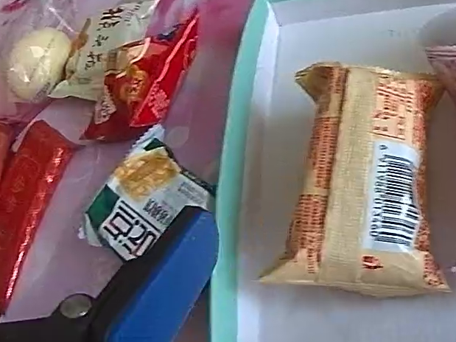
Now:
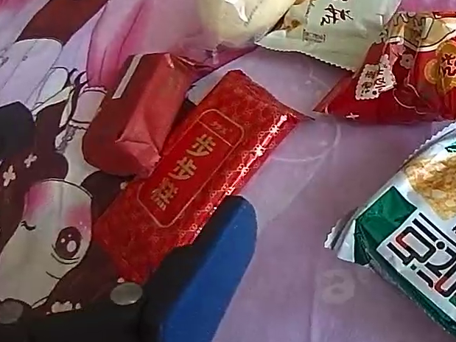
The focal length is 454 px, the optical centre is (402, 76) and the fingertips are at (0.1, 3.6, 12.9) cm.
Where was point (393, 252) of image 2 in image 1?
[108, 232]
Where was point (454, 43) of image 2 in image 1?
[135, 66]
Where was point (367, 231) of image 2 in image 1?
[93, 221]
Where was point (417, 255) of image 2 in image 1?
[122, 232]
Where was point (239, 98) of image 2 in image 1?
[36, 141]
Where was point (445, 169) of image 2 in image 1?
[143, 164]
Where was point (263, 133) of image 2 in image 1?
[50, 164]
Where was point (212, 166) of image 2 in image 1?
[26, 197]
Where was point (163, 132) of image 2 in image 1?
out of view
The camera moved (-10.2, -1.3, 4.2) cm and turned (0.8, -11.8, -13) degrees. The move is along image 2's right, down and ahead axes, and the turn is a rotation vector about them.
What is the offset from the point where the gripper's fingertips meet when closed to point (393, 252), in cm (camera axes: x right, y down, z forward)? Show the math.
Same point in image 1: (108, 232)
Lens distortion: too large to triangulate
Estimated depth ≈ 13.9 cm
Right of the camera ≈ -0.3 cm
Down from the camera ≈ 5.7 cm
Offset = (right, down, depth) - fingertips = (-0.3, 5.7, 13.9) - (0.1, 3.6, 12.9) = (-0.4, 2.1, 1.0) cm
Between the fingers? no
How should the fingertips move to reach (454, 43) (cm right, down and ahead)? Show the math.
Same point in image 1: (135, 66)
Lens distortion: too large to triangulate
Estimated depth ≈ 16.9 cm
Right of the camera = (x - centre x) · depth / focal length = (454 - 402) · 16.9 / 454 = 1.9 cm
Down from the camera = (y - centre y) · depth / focal length = (43 - 76) · 16.9 / 454 = -1.2 cm
Offset = (right, down, depth) - fingertips = (1.9, -1.2, 16.9) - (0.1, 3.6, 12.9) = (1.8, -4.8, 4.0) cm
Between the fingers? no
